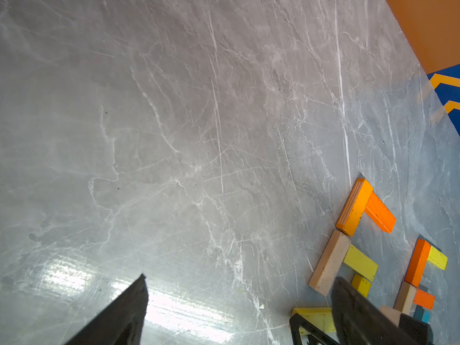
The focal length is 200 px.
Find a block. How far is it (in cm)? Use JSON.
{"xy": [337, 246], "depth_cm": 30.1}
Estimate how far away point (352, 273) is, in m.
0.342
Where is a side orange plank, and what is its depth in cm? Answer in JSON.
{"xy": [415, 271], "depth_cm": 40.6}
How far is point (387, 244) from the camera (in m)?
0.380
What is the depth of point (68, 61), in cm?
16.8
